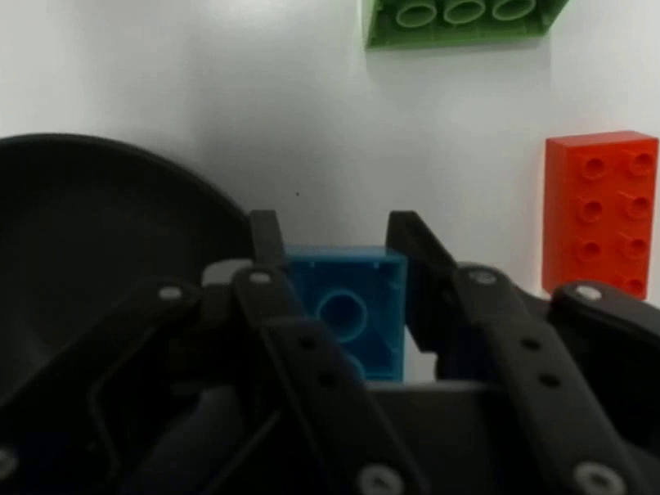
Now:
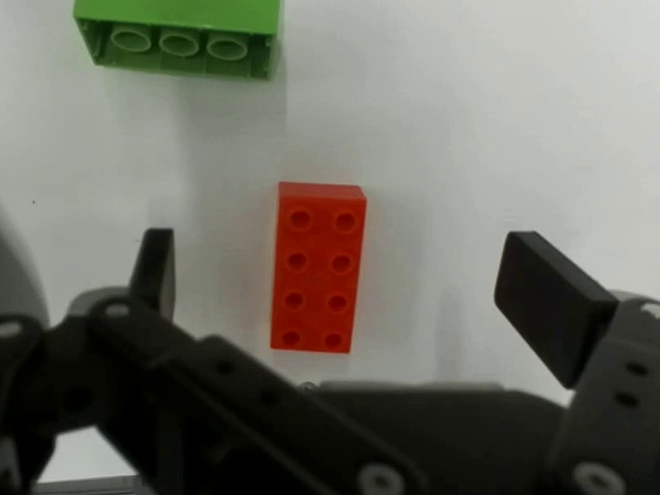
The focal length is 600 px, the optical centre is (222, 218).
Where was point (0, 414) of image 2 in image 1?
on the gripper
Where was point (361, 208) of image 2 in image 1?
[655, 148]
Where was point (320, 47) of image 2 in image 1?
out of view
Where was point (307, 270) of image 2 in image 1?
[603, 217]
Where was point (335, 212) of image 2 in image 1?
[631, 155]
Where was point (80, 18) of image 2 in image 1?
out of view
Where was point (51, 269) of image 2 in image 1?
hidden
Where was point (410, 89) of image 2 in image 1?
out of view
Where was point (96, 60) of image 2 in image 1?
[370, 44]
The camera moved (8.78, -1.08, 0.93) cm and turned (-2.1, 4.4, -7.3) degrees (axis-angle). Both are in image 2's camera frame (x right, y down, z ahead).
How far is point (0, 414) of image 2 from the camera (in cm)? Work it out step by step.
Same point in image 1: it moves with the camera, so can't triangulate
Depth by eye: about 8.6 cm
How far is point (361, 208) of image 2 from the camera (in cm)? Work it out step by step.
Same point in image 1: (655, 148)
Lens distortion: small
Without the rotation = (655, 148) rotated by (2.1, -4.4, 7.3) degrees = (596, 180)
Parallax in x = 596 - 361 = 235 px
Pixels from centre = 596 - 222 = 374 px
Depth = (focal length * move right - pixels from centre * move ahead) / parallax = (600 * 8.78 - 374 * 0.93) / 235 = (5268 - 347.82) / 235 = 4920.18 / 235 = 20.9 cm
